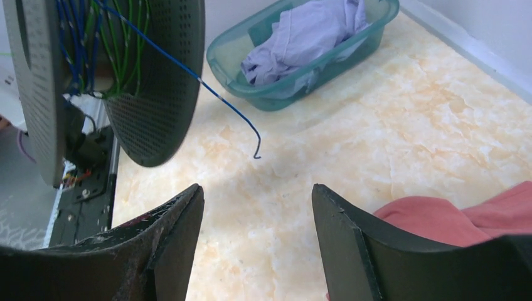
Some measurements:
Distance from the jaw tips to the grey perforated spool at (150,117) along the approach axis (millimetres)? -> 64 mm.
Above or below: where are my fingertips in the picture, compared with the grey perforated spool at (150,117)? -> Below.
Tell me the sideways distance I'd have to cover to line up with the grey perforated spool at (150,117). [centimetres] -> Left by 7.9 cm.
